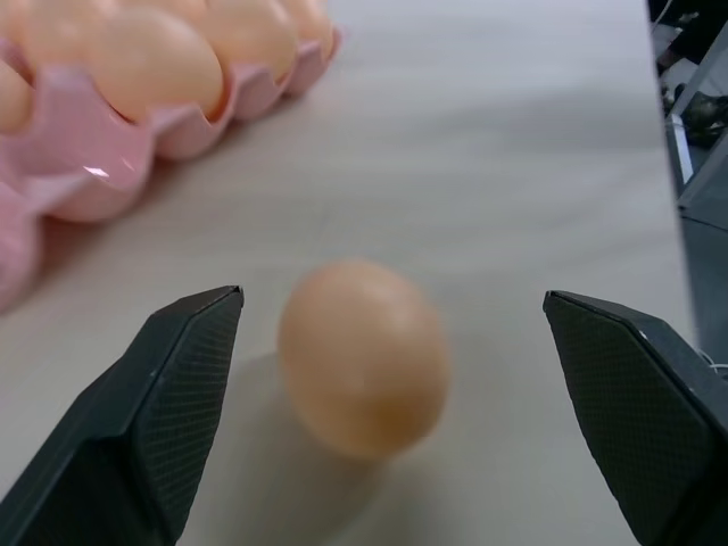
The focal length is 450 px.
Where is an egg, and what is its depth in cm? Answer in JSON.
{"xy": [362, 347], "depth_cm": 10.1}
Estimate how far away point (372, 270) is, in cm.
12.0
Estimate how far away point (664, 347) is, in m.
0.068
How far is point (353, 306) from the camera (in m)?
0.107
